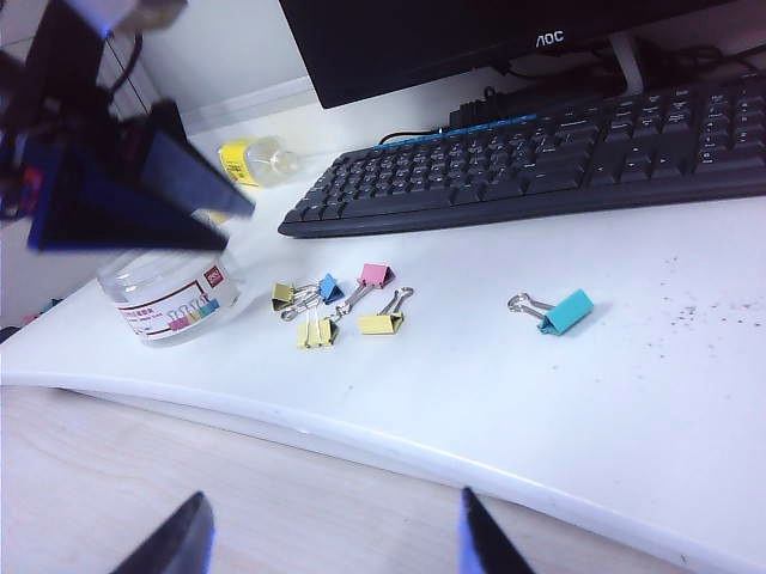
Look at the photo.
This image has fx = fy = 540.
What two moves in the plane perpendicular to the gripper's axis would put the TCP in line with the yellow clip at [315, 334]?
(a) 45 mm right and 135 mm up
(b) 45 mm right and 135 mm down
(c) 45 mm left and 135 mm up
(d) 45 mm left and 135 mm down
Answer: (d) 45 mm left and 135 mm down
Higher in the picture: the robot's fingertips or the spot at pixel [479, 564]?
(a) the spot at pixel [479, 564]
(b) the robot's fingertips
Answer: (b) the robot's fingertips
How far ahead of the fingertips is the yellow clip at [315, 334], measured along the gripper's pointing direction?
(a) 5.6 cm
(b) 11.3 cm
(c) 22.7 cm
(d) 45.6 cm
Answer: (c) 22.7 cm
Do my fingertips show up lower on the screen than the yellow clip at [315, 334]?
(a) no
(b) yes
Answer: (b) yes
